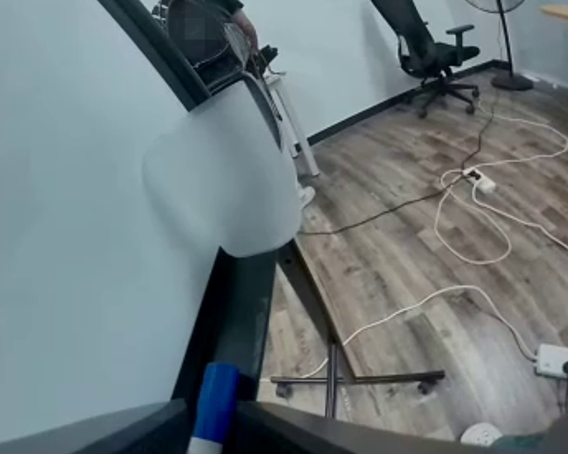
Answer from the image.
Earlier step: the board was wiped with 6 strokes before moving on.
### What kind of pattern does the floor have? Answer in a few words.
Wood-grain planks

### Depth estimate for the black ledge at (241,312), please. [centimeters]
14.9cm

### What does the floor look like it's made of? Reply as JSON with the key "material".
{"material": "wood or wood-look planks"}

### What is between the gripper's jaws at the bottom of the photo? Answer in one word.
Marker

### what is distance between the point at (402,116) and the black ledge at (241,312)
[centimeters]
260.7cm

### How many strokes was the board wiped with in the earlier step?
The board was wiped with 6 strokes.

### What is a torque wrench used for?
It is used to tighten a bolt or nut to a set amount of turning force.

